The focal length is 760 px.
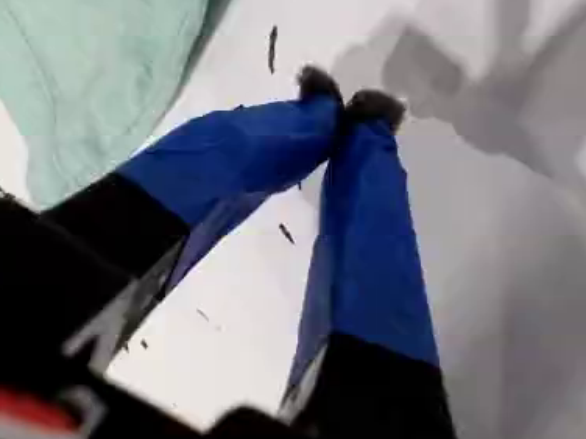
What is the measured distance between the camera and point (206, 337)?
0.746 ft

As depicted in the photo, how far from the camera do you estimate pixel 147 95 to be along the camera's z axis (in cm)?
22.2

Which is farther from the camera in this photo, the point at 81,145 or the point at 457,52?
the point at 81,145

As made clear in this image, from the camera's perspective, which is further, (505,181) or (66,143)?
(66,143)

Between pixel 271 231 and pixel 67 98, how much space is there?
96 millimetres

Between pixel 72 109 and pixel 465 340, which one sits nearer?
pixel 465 340

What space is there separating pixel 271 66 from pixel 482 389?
0.294 feet

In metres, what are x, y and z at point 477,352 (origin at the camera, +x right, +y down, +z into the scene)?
(0.040, 0.029, 0.167)

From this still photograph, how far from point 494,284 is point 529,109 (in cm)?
3.8

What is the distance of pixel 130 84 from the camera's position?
22.6cm

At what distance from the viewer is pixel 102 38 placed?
23.0 cm

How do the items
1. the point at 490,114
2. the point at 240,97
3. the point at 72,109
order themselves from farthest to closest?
1. the point at 72,109
2. the point at 240,97
3. the point at 490,114

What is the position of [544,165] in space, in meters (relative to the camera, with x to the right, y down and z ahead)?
(0.049, -0.010, 0.145)

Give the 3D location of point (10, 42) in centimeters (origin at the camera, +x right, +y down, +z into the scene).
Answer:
(-9.7, -6.1, 26.9)

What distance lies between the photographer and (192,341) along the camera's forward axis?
0.764 feet

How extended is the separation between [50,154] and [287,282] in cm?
11.7

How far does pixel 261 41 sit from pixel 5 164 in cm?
15.9

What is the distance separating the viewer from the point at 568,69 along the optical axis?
0.14m

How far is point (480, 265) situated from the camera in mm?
160

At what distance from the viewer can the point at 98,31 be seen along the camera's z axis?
230 millimetres

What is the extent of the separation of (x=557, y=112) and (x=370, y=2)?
0.152 feet

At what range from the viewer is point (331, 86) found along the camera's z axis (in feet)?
0.56

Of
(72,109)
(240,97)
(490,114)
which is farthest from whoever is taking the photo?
(72,109)
